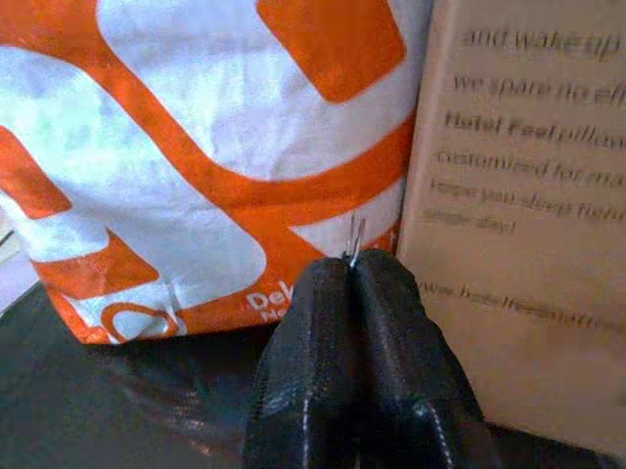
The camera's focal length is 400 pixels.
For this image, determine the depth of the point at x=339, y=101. Roughly 19.6 cm from the viewpoint.
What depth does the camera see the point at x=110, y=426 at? 27.8 cm.
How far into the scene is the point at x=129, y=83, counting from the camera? The depth is 19.1 cm.
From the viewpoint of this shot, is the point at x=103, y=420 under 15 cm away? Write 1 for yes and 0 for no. 0
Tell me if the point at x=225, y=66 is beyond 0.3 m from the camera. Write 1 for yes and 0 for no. 0
